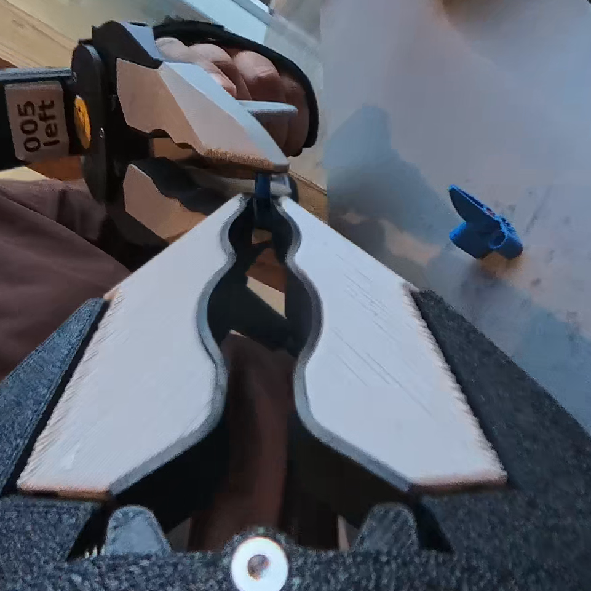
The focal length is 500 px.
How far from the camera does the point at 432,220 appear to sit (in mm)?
220

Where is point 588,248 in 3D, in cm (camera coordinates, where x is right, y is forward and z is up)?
(8.7, 15.4, 1.5)

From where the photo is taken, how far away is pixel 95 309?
9.1 cm

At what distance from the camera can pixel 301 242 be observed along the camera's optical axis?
113 mm

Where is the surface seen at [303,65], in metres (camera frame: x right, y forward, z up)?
(0.041, 3.281, 1.598)

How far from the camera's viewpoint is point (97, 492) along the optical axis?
6.4cm

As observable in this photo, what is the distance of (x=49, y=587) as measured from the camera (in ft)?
0.168

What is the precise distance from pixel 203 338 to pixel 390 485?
0.038 m

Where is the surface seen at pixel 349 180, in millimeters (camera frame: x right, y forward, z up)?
(32, 302, 72)

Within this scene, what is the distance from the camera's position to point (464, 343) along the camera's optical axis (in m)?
0.089

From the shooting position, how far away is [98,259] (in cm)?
38.2

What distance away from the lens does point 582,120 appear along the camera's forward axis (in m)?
0.173

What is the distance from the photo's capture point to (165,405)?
7.4 cm
